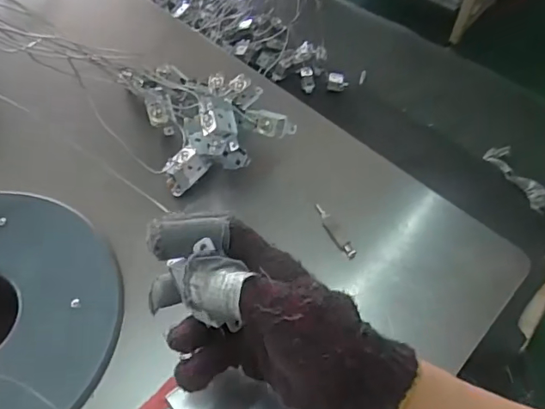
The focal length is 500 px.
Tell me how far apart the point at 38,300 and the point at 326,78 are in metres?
0.81

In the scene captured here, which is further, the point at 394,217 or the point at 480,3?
the point at 480,3

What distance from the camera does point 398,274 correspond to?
61.9 cm

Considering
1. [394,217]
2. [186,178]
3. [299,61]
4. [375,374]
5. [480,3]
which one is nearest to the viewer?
[375,374]

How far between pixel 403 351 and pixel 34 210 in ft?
1.60

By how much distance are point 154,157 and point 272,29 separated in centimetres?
61.3

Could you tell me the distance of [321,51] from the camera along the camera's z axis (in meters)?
1.13

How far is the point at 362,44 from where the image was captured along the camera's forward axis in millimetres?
1134

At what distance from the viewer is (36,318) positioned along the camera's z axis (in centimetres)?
52.1

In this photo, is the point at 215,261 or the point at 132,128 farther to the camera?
the point at 132,128

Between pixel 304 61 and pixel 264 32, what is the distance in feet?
0.41

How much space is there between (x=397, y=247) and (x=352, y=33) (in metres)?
0.66

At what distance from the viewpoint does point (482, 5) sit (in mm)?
1930

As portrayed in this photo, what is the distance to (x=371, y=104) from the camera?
1.11 m

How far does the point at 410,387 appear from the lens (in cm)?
27.8

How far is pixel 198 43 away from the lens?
826 millimetres

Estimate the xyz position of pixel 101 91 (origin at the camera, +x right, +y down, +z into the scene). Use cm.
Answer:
(-23.9, -15.7, 69.1)

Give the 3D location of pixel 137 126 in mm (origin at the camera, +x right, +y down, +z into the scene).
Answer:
(-189, -109, 696)

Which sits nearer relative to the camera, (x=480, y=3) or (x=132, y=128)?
(x=132, y=128)

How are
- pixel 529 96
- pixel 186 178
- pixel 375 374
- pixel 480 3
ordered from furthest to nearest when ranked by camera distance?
pixel 480 3, pixel 529 96, pixel 186 178, pixel 375 374

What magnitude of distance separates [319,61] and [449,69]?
290 millimetres

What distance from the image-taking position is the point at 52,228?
0.59m

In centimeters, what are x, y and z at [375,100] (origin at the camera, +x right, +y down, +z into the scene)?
(23.2, -23.4, 112.2)
